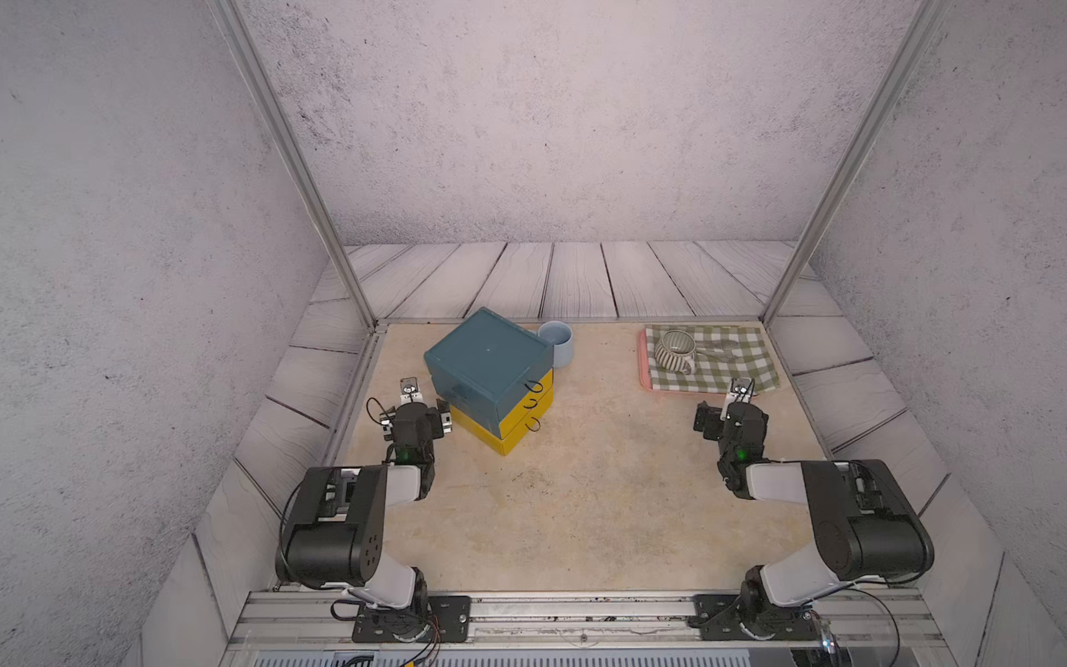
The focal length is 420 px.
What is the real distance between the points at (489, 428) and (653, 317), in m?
0.647
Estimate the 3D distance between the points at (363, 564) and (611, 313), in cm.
96.8
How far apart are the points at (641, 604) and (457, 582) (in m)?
0.344
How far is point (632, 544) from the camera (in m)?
0.832
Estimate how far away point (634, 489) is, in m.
0.906
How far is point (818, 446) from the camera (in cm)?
97.6
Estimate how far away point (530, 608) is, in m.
0.761
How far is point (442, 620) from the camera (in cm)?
74.0
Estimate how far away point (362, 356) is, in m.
1.216
